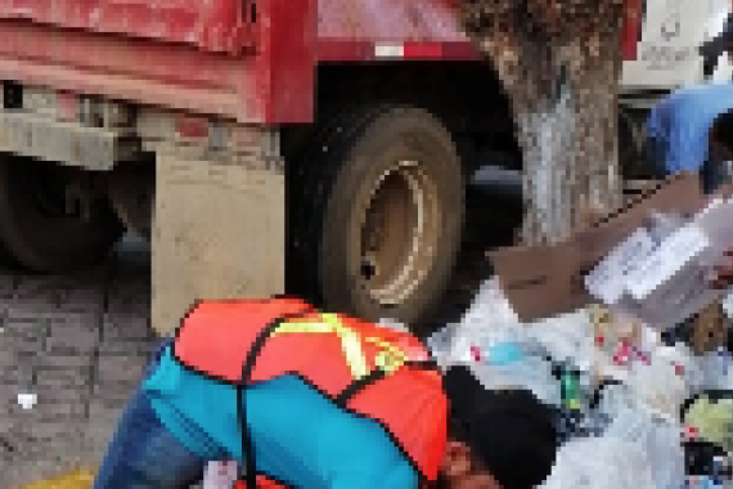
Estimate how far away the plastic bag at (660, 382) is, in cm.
463.3
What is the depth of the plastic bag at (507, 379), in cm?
454.3
